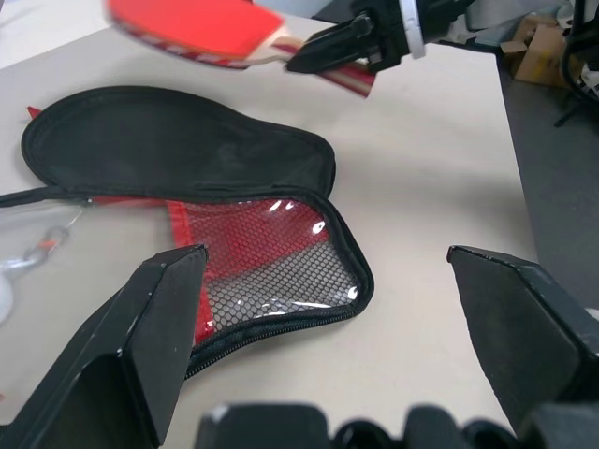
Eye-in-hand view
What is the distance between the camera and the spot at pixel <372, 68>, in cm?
approximately 28.4 cm
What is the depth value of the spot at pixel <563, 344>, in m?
approximately 0.061 m
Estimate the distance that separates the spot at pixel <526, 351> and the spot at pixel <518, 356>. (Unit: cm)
approximately 0.3 cm
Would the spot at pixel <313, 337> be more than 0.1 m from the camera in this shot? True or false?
true
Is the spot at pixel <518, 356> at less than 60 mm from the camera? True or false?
false
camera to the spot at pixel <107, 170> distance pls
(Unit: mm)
approximately 302 mm
